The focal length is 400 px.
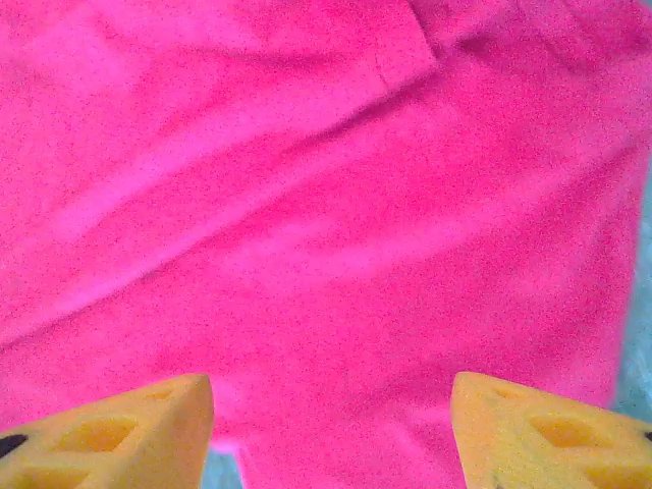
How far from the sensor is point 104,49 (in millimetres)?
237

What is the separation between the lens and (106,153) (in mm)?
250

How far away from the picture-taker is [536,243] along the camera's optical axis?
17.4 cm

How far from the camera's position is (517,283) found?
179mm

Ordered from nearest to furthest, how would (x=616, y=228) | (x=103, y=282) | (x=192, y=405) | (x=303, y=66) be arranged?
(x=192, y=405) < (x=616, y=228) < (x=303, y=66) < (x=103, y=282)

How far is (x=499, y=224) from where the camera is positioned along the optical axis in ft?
0.582

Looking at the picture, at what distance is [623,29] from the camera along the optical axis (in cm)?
15.0

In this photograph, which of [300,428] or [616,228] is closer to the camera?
[616,228]

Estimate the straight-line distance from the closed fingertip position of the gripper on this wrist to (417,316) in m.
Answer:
0.112

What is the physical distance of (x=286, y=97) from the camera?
0.663 feet

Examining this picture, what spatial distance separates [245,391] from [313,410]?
4.5cm

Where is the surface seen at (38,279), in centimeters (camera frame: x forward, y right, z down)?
(29.5, -21.8, 2.9)

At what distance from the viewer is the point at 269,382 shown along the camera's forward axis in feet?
0.771

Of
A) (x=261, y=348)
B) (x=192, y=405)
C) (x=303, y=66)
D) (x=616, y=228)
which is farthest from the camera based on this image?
(x=261, y=348)

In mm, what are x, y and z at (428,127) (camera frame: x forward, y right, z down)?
(181, 45, -52)

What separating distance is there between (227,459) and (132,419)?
21.4cm

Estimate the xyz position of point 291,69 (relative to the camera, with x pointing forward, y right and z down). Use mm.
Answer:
(199, -19, -86)

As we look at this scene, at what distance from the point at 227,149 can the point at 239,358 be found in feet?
0.399

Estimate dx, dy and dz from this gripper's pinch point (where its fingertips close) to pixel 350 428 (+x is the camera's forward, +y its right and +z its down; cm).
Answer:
(12.7, 1.1, 6.9)

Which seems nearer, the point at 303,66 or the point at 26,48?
the point at 303,66

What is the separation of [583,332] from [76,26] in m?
0.324

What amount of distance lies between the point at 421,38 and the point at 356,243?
0.099m

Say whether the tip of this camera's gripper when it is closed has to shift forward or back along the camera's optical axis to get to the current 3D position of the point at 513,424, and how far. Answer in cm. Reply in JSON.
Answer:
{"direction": "back", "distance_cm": 2.7}

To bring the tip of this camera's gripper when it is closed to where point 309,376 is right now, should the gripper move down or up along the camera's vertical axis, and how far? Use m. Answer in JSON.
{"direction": "down", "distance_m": 0.041}

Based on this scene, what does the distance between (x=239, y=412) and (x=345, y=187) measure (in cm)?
15.5

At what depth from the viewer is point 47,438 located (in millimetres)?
64
